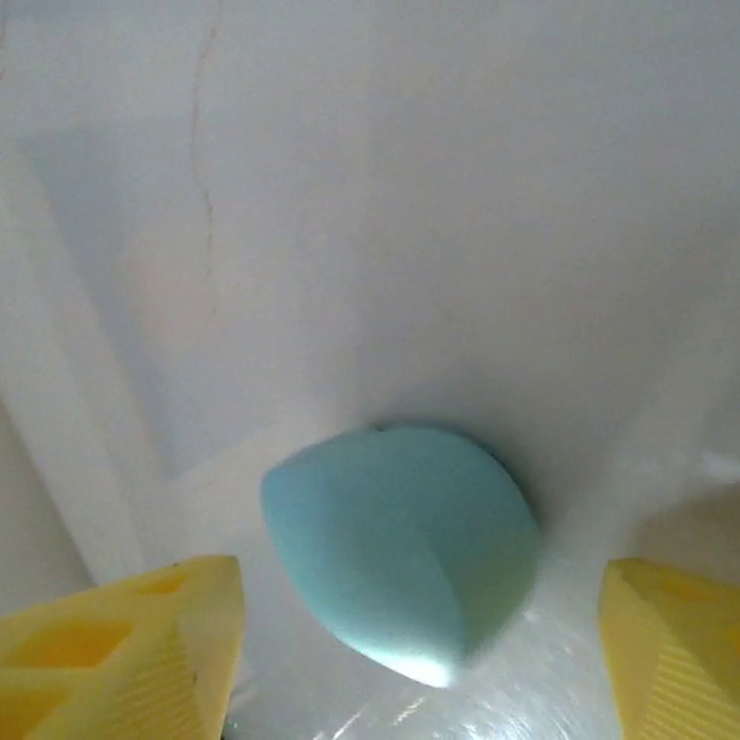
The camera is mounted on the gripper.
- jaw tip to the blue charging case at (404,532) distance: 1 centimetre
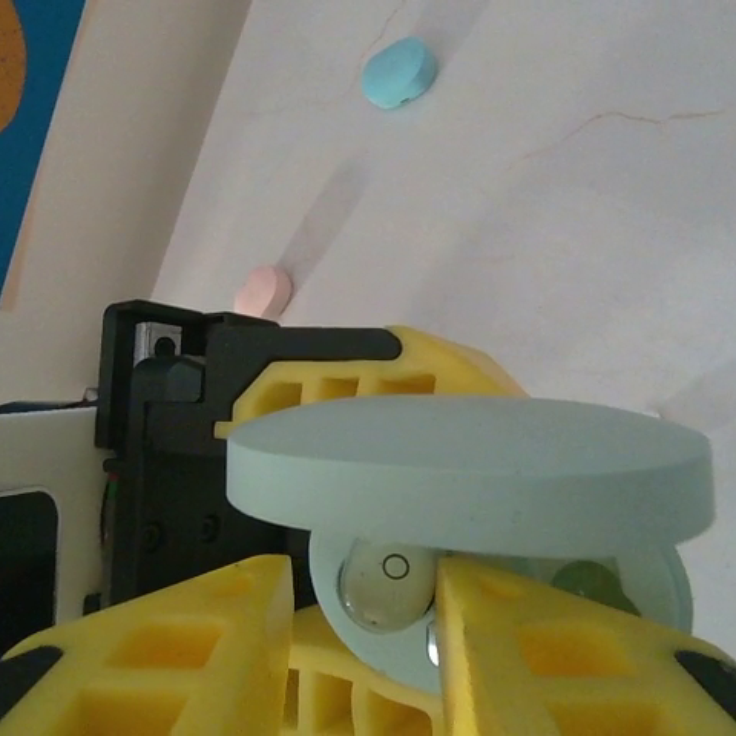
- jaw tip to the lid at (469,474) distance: 5 centimetres
